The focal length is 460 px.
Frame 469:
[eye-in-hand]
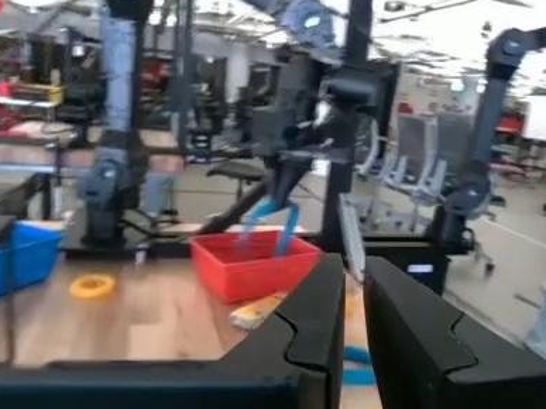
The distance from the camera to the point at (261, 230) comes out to 700mm.
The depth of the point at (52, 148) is 1580mm.
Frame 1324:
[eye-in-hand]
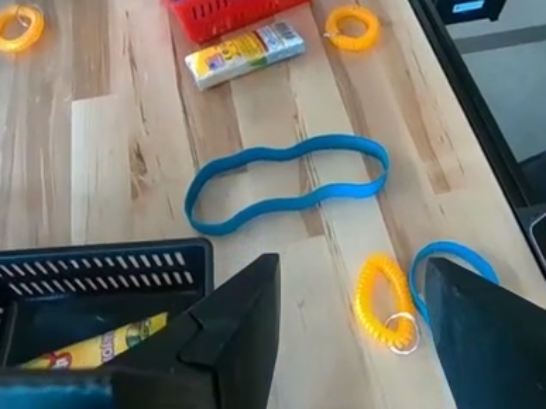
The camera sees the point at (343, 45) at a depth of 399mm.
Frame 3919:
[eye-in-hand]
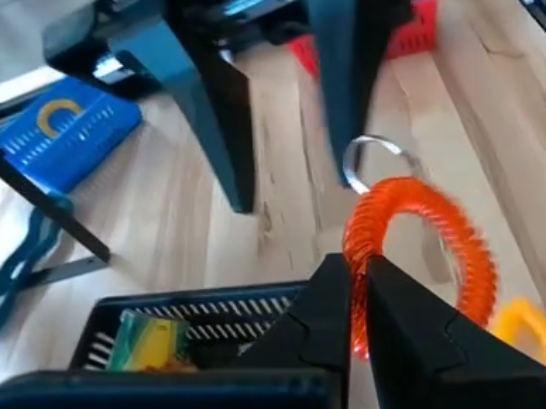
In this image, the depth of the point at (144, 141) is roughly 520mm.
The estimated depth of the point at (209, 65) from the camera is 181mm.
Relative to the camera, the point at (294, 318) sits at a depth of 74mm.
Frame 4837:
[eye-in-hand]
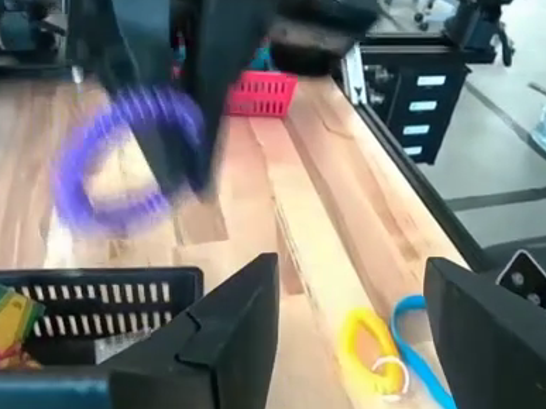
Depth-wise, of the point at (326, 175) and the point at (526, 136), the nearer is the point at (326, 175).
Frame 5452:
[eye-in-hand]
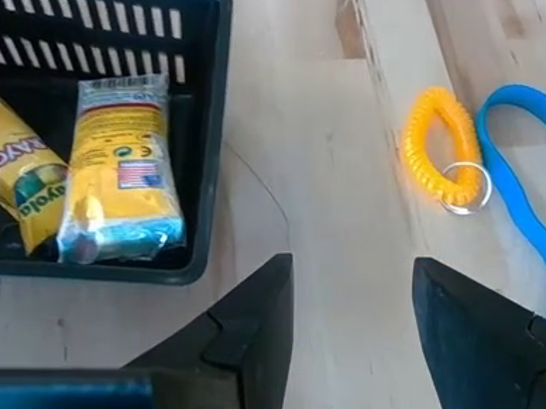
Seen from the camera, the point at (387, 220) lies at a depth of 205mm.
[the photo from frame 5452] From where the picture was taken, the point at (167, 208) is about 139mm away.
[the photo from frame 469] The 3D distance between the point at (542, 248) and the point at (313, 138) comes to 3939mm.
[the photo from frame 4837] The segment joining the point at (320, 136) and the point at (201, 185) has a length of 348mm.
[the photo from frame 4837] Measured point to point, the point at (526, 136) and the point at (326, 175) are 2218mm apart.
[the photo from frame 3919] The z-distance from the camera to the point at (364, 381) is 258mm.
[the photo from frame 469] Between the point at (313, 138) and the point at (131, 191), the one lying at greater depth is the point at (131, 191).
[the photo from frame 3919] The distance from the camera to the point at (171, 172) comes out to 463mm.
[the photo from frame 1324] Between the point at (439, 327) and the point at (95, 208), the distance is 302mm.
